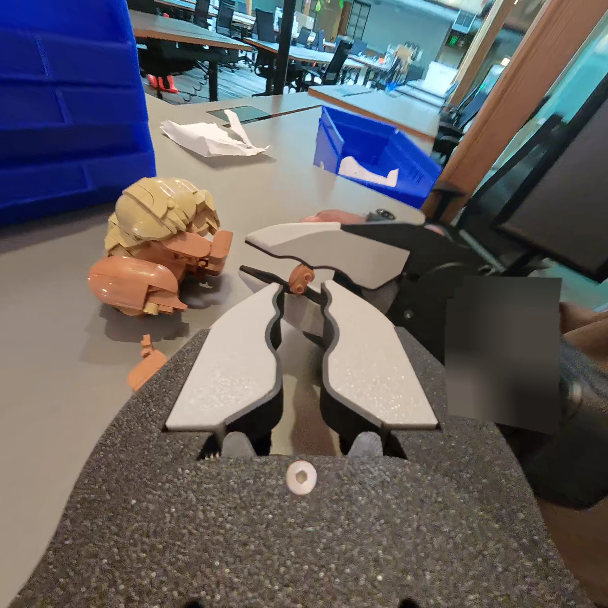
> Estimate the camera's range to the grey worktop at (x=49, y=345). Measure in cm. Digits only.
16.0
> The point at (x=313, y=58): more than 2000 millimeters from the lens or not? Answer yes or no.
Yes.
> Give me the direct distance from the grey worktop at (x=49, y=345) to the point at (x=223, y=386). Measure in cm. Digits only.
16.3
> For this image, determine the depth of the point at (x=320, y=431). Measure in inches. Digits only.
6.5
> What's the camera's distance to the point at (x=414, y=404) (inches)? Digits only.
2.7
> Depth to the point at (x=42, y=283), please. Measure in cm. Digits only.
18.7
